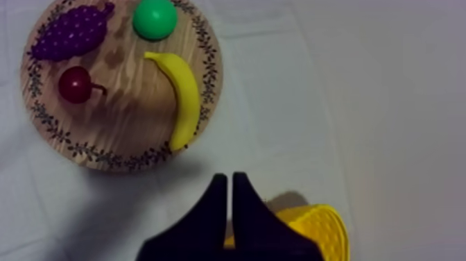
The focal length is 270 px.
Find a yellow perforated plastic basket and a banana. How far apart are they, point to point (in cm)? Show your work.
Yellow perforated plastic basket: at (299, 217), depth ≈ 33.9 cm
Banana: at (173, 66), depth ≈ 35.2 cm
Difference across the image ≈ 26.4 cm
Depth difference = 35.2 - 33.9 = 1.3 cm
Total distance = √(difference across the image² + depth difference²) = √(26.4² + 1.3²) = 26.4 cm
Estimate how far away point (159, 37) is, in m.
0.352
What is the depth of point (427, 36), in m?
0.343
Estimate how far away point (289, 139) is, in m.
0.474
